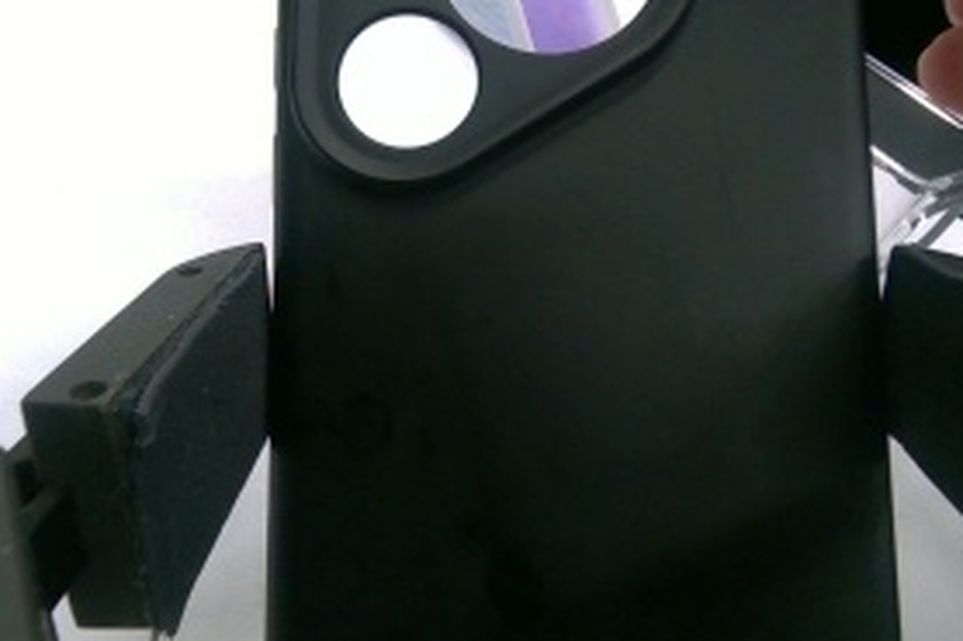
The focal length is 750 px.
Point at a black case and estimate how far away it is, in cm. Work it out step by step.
Position in the image: (583, 514)
Opposite edges: (275, 277), (874, 277)
Size in the image = 874 - 275 = 599 px
Real size: about 7.2 cm
Distance from the camera = focal length * real size / size in the image = 750 * 7.2 / 599 = 9.0 cm
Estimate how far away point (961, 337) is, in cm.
7.7
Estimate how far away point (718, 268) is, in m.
0.088
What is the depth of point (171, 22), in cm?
28.6
